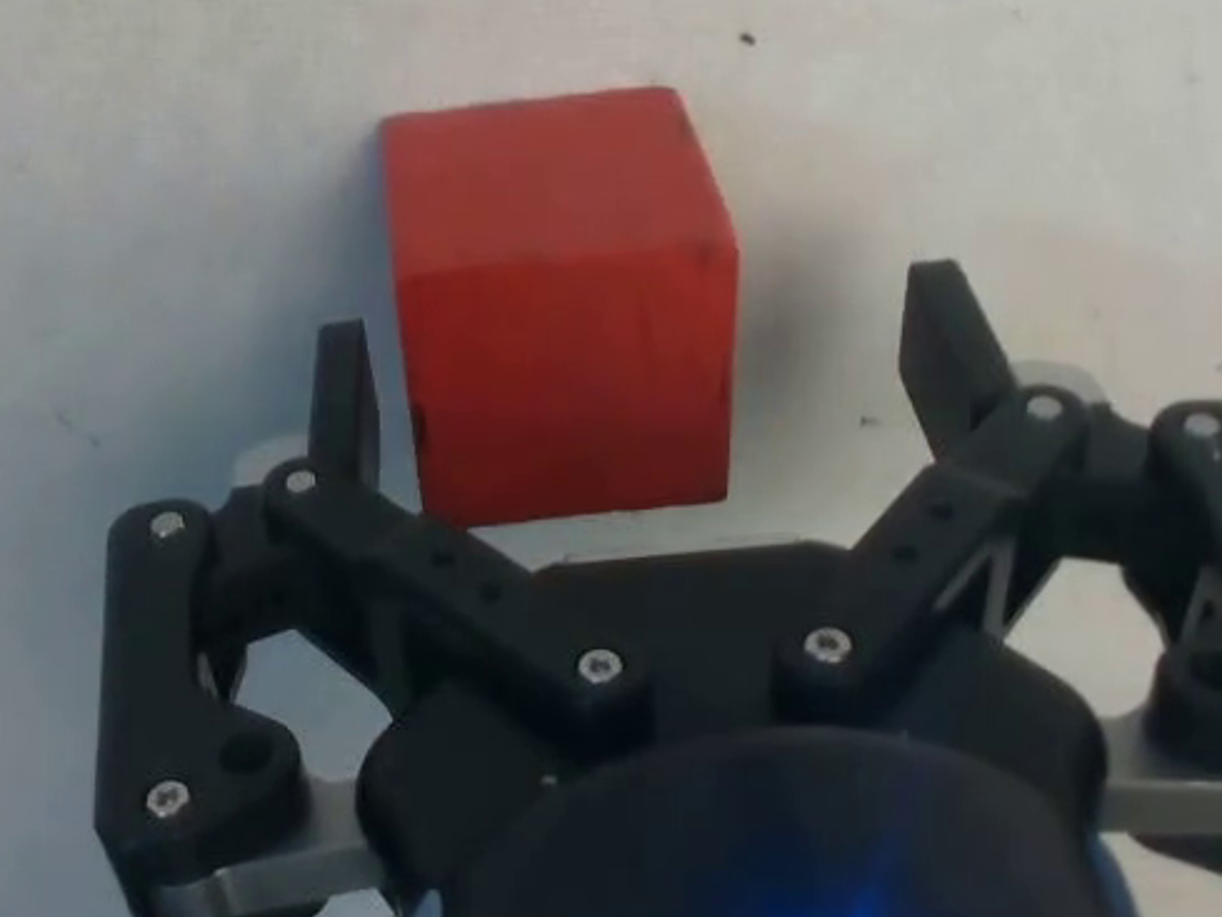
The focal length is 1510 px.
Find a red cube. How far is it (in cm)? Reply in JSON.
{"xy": [563, 301], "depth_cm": 21.1}
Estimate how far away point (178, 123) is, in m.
0.247
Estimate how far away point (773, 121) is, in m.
0.253
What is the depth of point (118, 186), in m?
0.253
